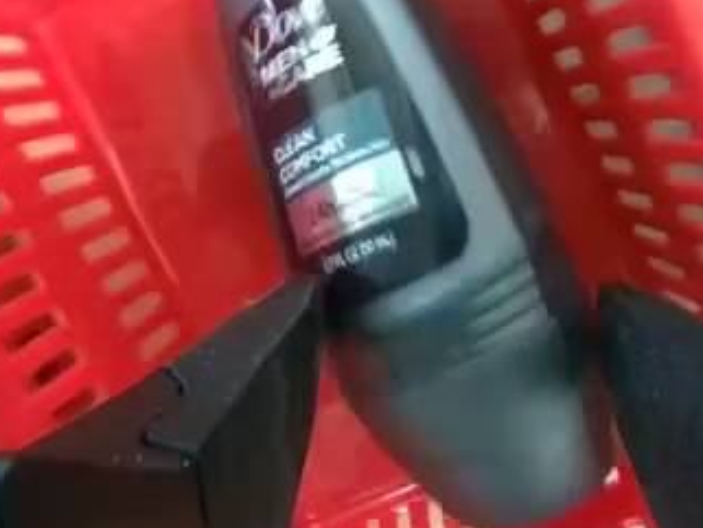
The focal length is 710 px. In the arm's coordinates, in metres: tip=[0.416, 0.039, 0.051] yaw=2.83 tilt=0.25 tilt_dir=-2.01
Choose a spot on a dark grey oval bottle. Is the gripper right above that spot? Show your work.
Dark grey oval bottle: pixel (371, 200)
Spot straight below the gripper: (461, 308)
Offset right in the image ≈ -0.014 m
Offset up in the image ≈ 0.018 m
Image right, in the arm's axes = (cos(yaw), sin(yaw)) = (cos(2.83), sin(2.83)) = (-0.952, 0.307)
Image up, in the arm's axes = (-sin(yaw), cos(yaw)) = (-0.307, -0.952)
Move = offset right × image right + offset up × image up = -0.014 × (-0.952, 0.307) + 0.018 × (-0.307, -0.952) = (0.008, -0.021) m
Target = tip + move = (0.416, 0.039) + (0.008, -0.021) = (0.424, 0.018) m
Distance to move = √(0.008² + (-0.021)²) = 0.022 m
Lined up (within 0.02 m)? 0.022 ≥ 0.02, so no
